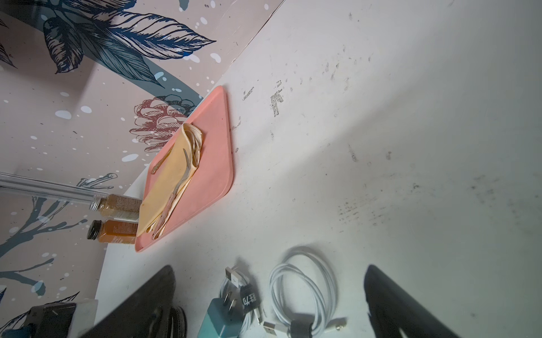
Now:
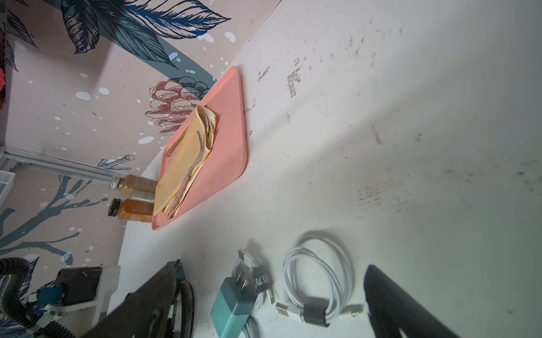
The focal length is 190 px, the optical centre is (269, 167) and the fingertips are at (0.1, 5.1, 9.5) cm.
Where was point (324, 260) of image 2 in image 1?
[308, 275]
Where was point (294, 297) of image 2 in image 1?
[281, 314]
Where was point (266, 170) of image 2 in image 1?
[252, 187]
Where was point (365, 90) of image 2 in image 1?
[340, 111]
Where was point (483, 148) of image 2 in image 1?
[443, 165]
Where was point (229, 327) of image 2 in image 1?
out of view
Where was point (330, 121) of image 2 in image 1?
[310, 140]
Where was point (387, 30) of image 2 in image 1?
[358, 58]
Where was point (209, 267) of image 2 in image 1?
[195, 288]
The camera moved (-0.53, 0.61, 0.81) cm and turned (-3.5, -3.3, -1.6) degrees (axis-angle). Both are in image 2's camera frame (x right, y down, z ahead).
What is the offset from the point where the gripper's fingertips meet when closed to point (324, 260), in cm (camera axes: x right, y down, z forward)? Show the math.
In image 1: (308, 275)
Lens distortion: small
With the camera's turn undone = (308, 275) rotated by (3.5, 3.3, 1.6) degrees = (315, 263)
Parallax in x = 315 - 324 = -9 px, too small to triangulate
Depth ≈ 19.1 cm
Right of the camera ≈ 5.6 cm
Down from the camera ≈ 8.7 cm
Offset = (right, down, depth) - fingertips = (5.6, 8.7, 19.1) - (0.1, 5.1, 9.5) = (5.5, 3.6, 9.6) cm
Between the fingers? no
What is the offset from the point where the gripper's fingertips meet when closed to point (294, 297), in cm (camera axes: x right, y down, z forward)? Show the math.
In image 1: (281, 314)
Lens distortion: small
With the camera's turn undone = (281, 314) rotated by (3.5, 3.3, 1.6) degrees = (287, 297)
Parallax in x = 287 - 294 = -7 px, too small to triangulate
Depth ≈ 19.4 cm
Right of the camera ≈ 2.5 cm
Down from the camera ≈ 12.4 cm
Offset = (right, down, depth) - fingertips = (2.5, 12.4, 19.4) - (0.1, 5.1, 9.5) = (2.4, 7.3, 9.9) cm
Between the fingers? no
